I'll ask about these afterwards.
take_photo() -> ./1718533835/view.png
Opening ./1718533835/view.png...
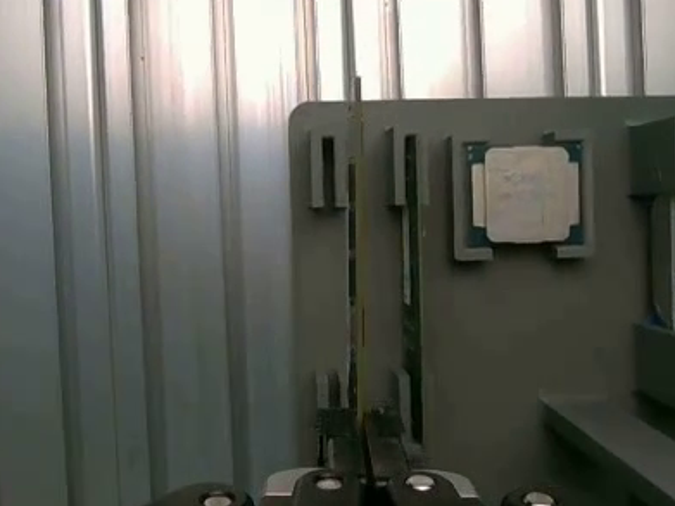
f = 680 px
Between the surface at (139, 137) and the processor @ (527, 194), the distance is 0.183 meters.
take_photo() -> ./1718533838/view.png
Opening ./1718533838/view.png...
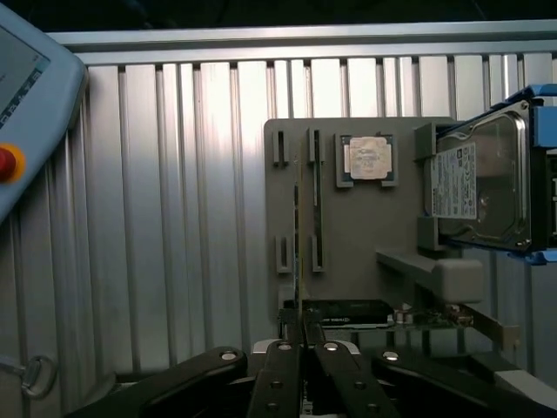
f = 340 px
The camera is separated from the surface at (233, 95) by 0.371 meters.
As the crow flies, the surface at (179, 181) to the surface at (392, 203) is 0.228 meters.
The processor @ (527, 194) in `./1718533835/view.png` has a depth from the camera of 0.308 meters.
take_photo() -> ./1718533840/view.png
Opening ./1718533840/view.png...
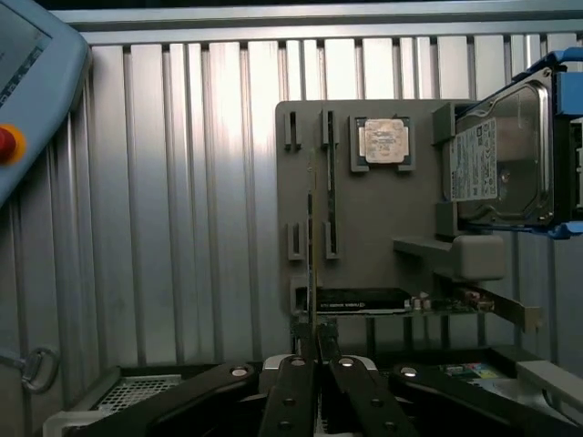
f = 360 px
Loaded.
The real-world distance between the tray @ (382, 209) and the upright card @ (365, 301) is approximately 0.110 meters.
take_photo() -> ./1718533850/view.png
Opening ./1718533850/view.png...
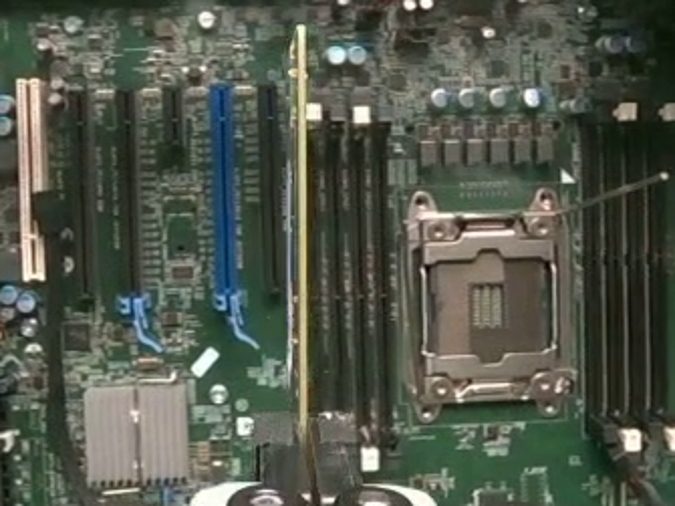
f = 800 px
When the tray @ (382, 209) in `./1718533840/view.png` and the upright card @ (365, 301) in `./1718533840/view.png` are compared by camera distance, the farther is the tray.
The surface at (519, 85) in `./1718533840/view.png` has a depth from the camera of 0.247 meters.
